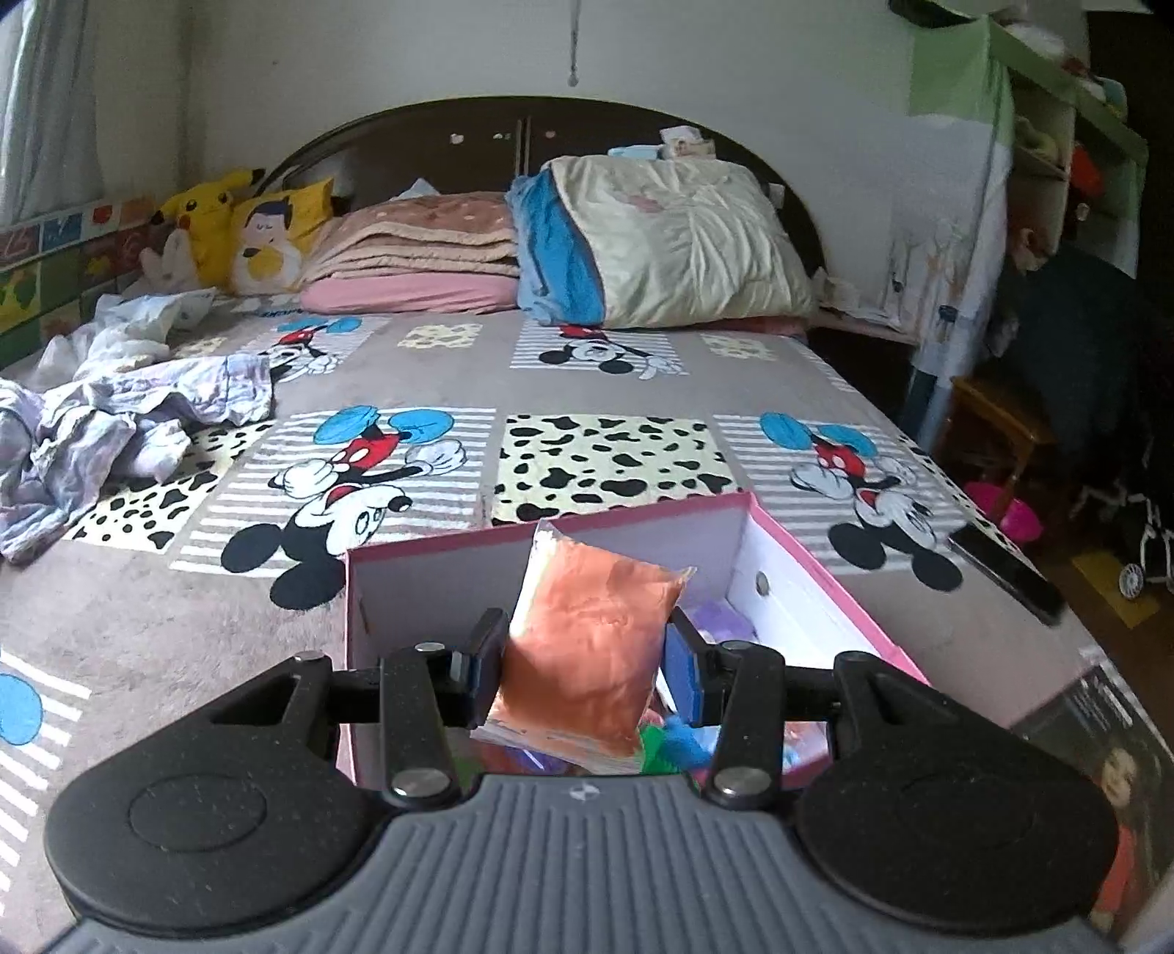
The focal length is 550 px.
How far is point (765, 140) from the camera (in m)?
1.463
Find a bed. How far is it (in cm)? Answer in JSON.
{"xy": [183, 610], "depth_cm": 37.5}
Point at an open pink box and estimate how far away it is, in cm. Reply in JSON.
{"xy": [830, 580], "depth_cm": 30.6}
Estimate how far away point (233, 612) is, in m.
0.382
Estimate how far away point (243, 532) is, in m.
0.471
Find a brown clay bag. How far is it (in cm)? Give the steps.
Location: (588, 646)
Edge pixels: (508, 630), (657, 671)
Size in pixels = sqrt((657 - 508)^2 + (671 - 630)^2) = 155 px
Real size ≈ 3.8 cm
Depth = focal length * real size / size in pixels = 550 * 3.8 / 155 = 13.5 cm
